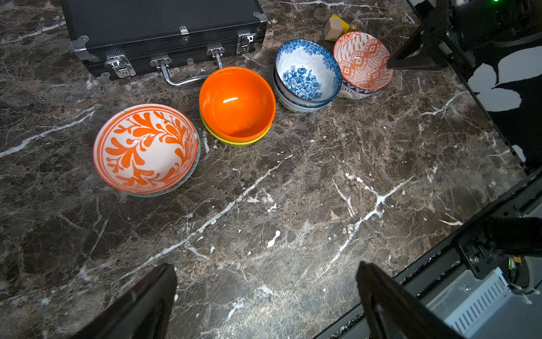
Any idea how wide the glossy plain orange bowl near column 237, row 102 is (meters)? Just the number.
0.111
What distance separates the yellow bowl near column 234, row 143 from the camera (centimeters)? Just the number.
27.1
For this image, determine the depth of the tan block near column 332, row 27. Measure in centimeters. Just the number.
42.1
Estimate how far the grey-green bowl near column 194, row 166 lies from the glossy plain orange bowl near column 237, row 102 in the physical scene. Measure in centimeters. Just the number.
13.0
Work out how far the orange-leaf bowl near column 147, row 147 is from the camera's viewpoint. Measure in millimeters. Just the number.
271
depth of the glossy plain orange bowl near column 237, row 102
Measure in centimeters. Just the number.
31.3
